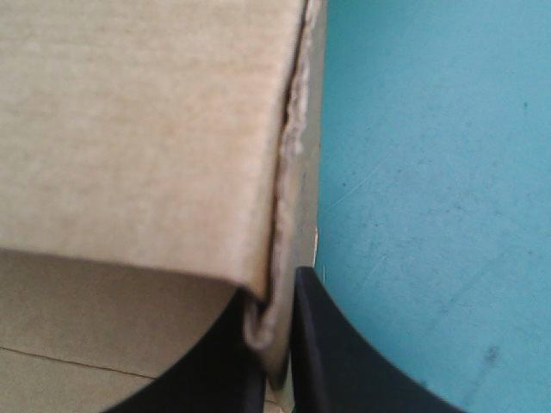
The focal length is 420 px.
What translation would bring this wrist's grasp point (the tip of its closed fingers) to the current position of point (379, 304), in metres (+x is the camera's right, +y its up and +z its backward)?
(0.057, -0.034, -0.117)

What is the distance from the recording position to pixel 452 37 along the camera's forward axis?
27.5 cm

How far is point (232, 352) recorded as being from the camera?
0.08 metres

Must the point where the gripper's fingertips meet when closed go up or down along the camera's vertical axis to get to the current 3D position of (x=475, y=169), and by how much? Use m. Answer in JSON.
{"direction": "up", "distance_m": 0.042}

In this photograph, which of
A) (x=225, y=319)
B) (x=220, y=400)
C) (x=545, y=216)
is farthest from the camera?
(x=545, y=216)

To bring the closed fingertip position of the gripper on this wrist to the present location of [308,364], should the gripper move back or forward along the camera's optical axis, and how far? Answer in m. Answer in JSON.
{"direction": "back", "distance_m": 0.046}

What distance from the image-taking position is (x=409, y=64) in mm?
275

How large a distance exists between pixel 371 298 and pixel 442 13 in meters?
0.19

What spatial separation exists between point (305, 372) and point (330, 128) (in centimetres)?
20.8

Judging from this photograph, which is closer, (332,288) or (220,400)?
(220,400)

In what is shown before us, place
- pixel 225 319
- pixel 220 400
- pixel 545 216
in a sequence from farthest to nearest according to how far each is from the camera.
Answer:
pixel 545 216, pixel 225 319, pixel 220 400

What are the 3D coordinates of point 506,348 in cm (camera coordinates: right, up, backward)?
(12.1, -8.5, -22.4)

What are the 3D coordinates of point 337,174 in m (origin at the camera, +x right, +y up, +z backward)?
(0.039, 0.008, -0.264)

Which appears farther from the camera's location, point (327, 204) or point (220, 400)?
point (327, 204)

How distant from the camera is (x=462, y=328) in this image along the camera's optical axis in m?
0.23

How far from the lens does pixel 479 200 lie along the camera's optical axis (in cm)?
24.6

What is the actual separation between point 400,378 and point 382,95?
0.744 ft

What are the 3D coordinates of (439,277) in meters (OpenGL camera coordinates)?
(0.092, -0.051, -0.239)

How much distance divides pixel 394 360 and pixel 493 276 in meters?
0.07

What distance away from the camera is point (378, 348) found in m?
0.23

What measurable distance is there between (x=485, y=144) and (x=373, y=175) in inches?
2.67

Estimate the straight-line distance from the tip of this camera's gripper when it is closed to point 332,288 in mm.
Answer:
130

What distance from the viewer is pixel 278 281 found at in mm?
90

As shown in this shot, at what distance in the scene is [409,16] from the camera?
28.4 centimetres

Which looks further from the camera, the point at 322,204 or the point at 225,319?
the point at 322,204

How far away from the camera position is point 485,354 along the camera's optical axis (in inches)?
8.85

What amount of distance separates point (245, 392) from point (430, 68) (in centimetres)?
25.5
